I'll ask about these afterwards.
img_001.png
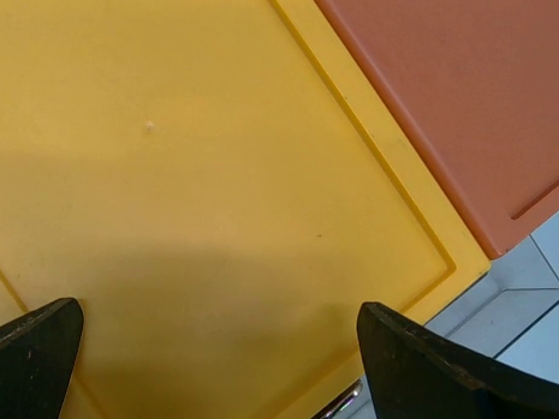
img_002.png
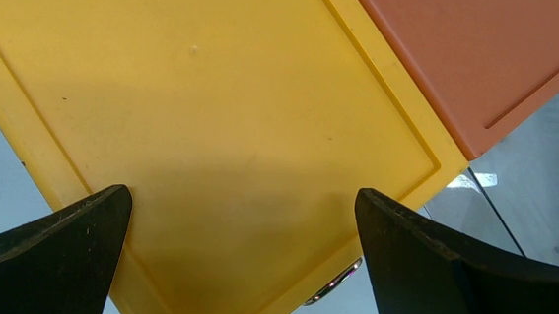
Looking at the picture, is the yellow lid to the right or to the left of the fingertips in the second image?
left
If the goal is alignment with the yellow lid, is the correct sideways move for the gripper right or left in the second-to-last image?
left
